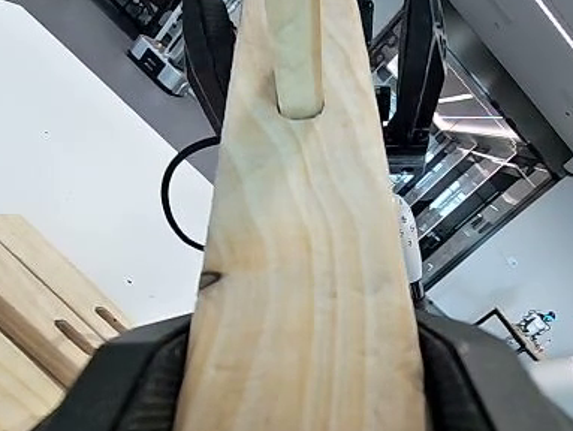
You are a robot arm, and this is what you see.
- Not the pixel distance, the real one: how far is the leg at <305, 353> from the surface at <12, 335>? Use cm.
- 25.7 cm
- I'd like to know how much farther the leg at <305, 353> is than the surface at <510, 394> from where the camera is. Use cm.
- 2.0 cm
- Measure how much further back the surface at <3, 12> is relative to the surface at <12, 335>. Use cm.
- 41.8 cm
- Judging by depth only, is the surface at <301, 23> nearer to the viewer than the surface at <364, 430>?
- nope
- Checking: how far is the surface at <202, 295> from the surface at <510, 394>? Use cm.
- 5.7 cm
